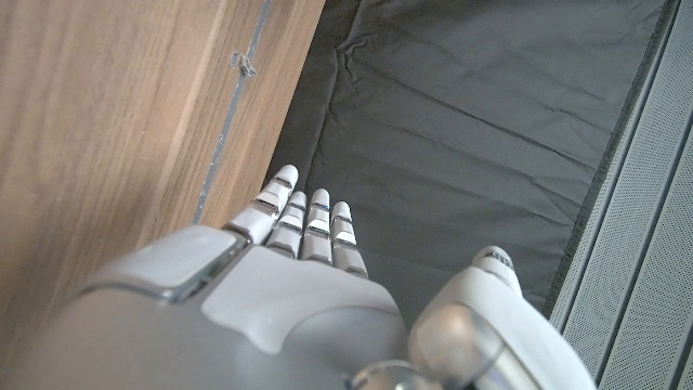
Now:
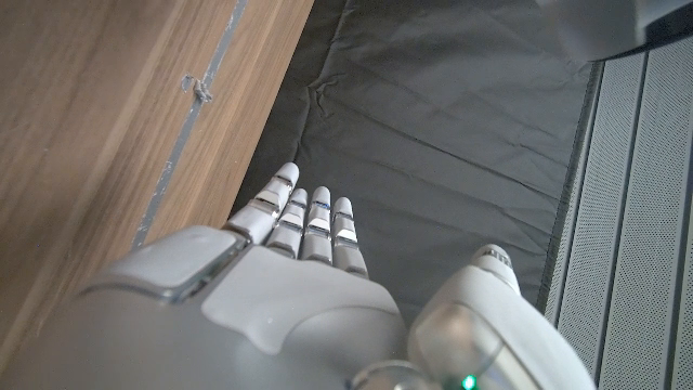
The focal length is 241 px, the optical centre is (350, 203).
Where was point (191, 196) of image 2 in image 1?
[236, 164]
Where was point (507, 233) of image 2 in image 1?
[534, 202]
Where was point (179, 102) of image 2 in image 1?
[228, 78]
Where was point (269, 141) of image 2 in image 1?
[298, 107]
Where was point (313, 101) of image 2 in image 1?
[341, 64]
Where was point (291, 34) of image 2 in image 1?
out of view
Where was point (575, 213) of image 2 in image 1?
[613, 183]
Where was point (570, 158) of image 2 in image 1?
[615, 124]
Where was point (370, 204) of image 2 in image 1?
[395, 171]
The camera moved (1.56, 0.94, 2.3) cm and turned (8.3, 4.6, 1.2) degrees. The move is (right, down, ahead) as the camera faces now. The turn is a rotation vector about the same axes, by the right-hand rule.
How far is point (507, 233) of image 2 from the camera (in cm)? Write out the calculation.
In image 1: (534, 202)
Lens distortion: small
Corrected for the turn = (534, 202) rotated by (-8.3, -4.6, -1.2) degrees = (507, 233)
Parallax in x = 507 - 507 = 0 px, too small to triangulate
Depth by eye ~ 65.2 cm
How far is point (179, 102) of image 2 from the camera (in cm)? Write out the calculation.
In image 1: (228, 78)
Lens distortion: small, but non-square pixels can throw off triangulation
Depth by eye ~ 23.4 cm
